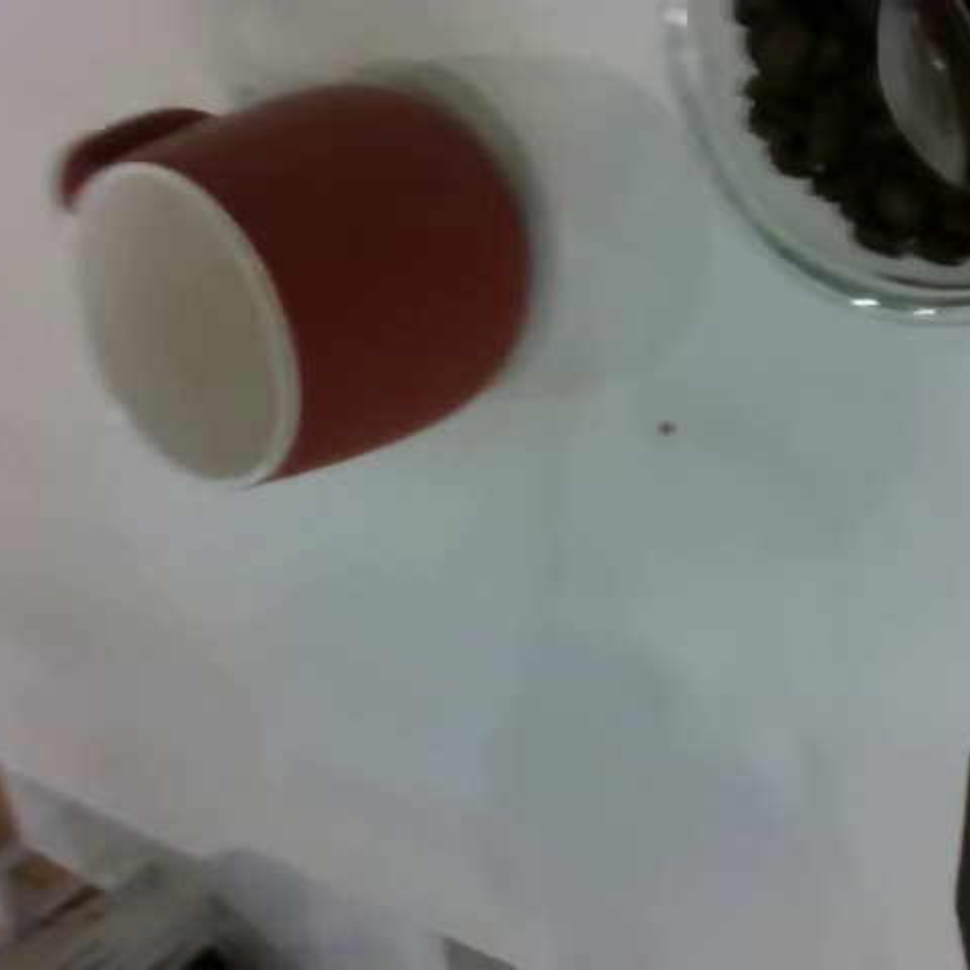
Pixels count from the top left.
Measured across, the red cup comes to 112 millimeters.
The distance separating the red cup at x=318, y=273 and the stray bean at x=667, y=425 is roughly 104 millimeters.
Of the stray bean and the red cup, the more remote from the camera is the stray bean.
